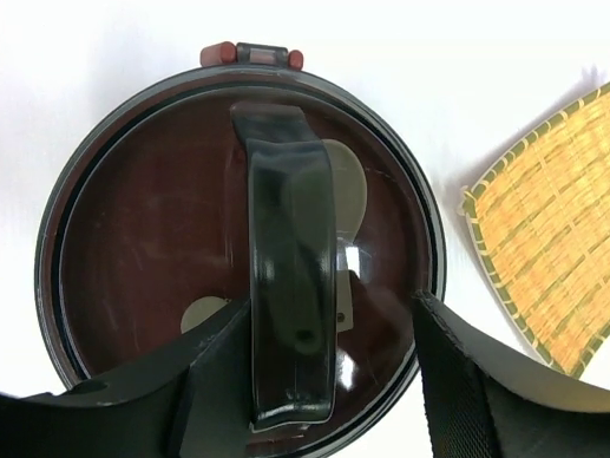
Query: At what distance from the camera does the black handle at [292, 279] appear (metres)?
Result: 0.120 metres
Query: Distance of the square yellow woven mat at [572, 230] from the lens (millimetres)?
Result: 417 millimetres
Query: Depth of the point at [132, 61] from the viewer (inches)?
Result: 12.3 inches
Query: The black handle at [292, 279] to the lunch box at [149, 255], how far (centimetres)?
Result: 6.4 centimetres
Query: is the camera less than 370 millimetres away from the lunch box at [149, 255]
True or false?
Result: true
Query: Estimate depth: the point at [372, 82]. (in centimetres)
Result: 36.1 centimetres
